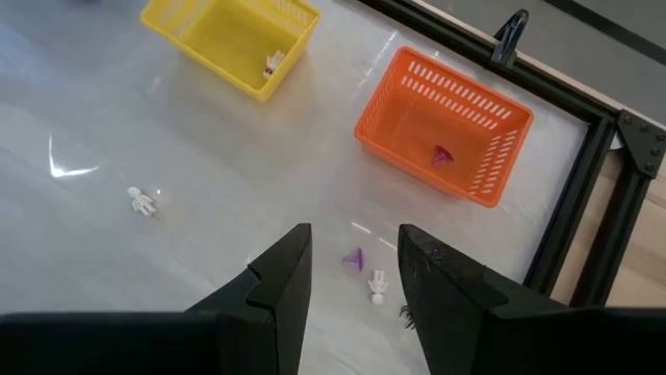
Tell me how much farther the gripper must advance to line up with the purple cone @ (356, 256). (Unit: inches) About 8.4 in
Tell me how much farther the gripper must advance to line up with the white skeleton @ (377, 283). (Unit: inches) About 7.8 in
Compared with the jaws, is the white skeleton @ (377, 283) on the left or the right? Right
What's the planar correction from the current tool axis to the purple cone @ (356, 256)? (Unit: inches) 0.7 in to the right; 5.5 in down
